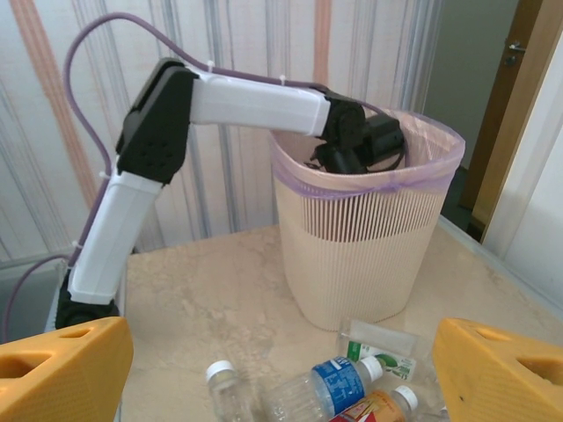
up/down move to align with the blue-labelled bottle @ [338, 386] (tool frame) (mm; count up as positive): -324
distance from fingertips to the bin @ [361, 255] (mm): 410
tool tip to the blue-labelled bottle @ [338, 386] along axis (mm): 220
L/R offset to the blue-labelled bottle @ [338, 386] (mm; count right as positive): +71
